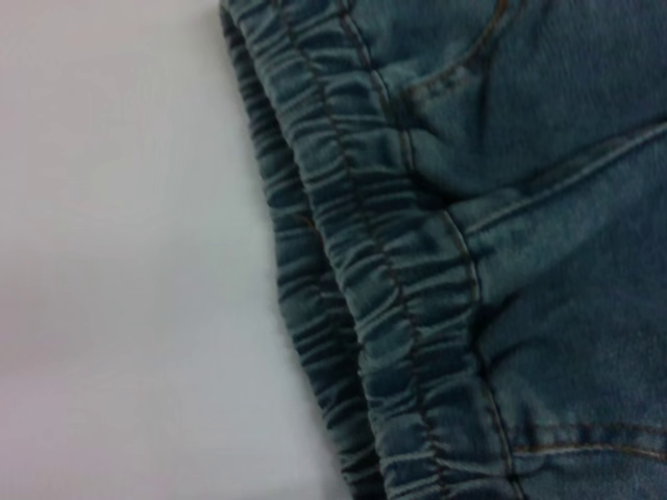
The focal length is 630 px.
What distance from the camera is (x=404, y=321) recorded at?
207 millimetres

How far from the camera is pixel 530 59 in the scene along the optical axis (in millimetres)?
238

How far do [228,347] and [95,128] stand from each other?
0.335ft

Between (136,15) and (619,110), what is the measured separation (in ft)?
0.625

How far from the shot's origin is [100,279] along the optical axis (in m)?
0.236

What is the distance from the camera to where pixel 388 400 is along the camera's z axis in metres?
0.206

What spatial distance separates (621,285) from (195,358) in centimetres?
14.9

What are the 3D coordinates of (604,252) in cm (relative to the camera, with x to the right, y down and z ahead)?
(9.5, 0.0, 21.9)

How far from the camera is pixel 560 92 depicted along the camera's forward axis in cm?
23.5

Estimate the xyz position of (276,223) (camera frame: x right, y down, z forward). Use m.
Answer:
(-0.018, -0.011, 0.235)

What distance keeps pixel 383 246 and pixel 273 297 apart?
45mm

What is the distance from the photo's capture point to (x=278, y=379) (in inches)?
8.75

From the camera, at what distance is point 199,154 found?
24.4 cm

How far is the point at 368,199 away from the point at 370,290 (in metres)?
0.034

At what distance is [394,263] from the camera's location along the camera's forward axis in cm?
21.0

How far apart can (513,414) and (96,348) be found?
14.6 cm

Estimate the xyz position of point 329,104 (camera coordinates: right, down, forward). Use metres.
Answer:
(0.001, -0.054, 0.231)

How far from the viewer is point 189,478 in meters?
0.217
